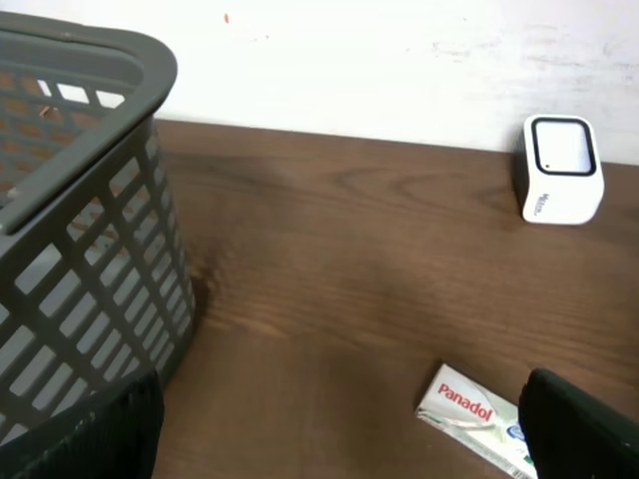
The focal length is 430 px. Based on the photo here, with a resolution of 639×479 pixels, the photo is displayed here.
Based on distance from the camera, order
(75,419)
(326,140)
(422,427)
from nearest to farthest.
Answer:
(75,419) < (422,427) < (326,140)

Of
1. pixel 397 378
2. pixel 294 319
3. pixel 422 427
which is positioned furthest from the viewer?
pixel 294 319

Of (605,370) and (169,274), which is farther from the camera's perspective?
(605,370)

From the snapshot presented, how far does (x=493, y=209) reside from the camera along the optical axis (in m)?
0.55

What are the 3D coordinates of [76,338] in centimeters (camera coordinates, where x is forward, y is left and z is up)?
(25.9, 14.3, -5.8)

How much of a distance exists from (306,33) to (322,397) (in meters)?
0.44

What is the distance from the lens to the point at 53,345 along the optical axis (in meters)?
0.24

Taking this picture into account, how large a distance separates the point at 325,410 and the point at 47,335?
24.2 centimetres

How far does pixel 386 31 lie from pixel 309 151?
192mm

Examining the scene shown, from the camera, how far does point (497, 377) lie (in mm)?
406

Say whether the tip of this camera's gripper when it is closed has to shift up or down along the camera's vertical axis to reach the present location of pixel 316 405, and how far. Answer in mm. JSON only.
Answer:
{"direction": "down", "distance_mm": 118}

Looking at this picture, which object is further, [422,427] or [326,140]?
[326,140]

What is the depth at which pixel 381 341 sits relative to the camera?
436mm

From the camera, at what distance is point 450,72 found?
550 millimetres

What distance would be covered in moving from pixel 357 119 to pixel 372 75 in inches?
2.85

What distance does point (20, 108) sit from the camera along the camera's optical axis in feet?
1.16

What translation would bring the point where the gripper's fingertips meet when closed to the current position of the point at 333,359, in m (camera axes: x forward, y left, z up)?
(0.330, -0.011, -0.085)

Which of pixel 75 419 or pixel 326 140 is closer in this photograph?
pixel 75 419

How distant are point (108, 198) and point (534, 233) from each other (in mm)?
468

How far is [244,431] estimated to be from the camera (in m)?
0.38

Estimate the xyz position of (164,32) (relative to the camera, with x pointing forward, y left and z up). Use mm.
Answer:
(600, 213, 285)

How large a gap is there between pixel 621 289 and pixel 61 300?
0.53 metres

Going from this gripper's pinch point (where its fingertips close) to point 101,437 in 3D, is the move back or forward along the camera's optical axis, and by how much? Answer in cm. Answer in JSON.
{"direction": "back", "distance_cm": 1.8}

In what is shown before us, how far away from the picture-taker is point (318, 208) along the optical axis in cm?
55.9

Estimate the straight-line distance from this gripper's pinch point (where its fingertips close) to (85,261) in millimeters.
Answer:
207

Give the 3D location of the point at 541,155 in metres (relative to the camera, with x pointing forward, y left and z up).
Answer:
(0.504, -0.265, 0.101)

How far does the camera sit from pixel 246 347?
0.44 m
